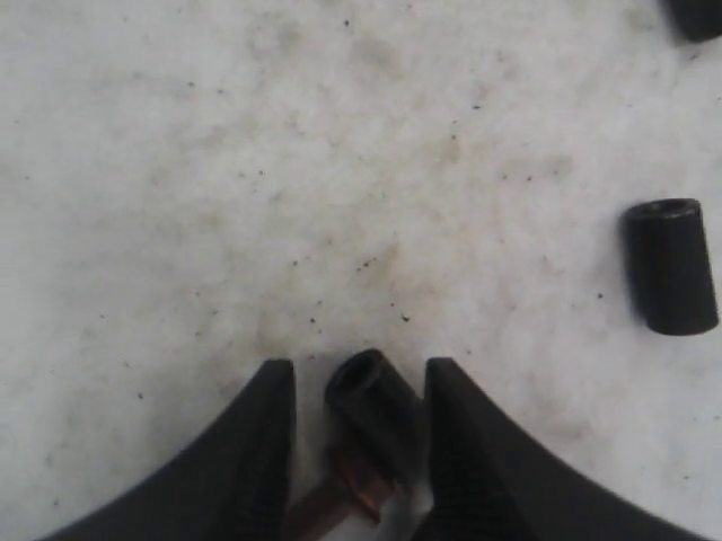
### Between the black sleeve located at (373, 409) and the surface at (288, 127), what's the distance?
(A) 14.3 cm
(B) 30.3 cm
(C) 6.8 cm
(C)

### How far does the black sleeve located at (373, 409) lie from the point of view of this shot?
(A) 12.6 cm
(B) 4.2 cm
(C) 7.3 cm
(A)

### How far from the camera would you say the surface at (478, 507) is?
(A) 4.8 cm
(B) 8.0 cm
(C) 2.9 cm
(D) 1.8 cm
(B)

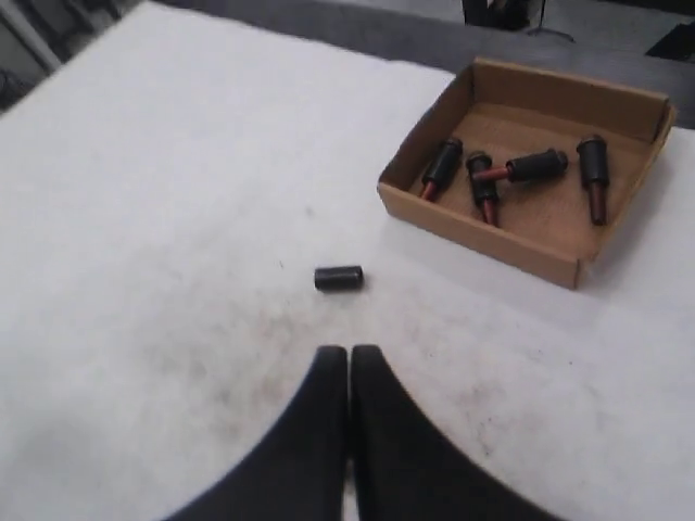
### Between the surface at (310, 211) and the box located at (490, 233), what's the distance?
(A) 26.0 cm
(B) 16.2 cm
(B)

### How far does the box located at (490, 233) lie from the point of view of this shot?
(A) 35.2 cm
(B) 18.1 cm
(A)

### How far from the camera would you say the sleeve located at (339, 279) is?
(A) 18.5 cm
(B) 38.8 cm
(B)

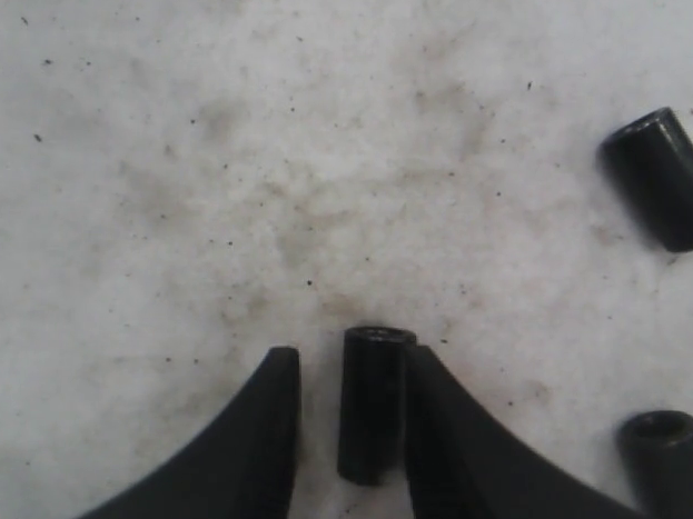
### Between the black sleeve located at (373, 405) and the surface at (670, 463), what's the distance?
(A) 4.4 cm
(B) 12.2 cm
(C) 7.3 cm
(C)

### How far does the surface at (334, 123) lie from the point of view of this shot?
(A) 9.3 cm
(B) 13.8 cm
(B)

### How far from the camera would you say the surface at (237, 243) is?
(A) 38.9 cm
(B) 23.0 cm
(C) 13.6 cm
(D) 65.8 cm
(C)

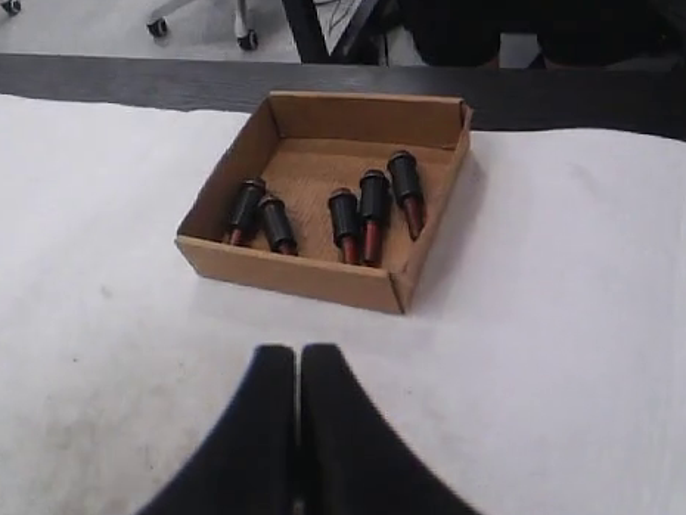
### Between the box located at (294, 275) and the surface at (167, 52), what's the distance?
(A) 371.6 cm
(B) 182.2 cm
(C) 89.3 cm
(B)

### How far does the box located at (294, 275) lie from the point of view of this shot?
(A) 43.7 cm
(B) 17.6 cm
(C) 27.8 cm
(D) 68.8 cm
(A)

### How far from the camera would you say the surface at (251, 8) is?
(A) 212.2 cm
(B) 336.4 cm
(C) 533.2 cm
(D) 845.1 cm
(A)

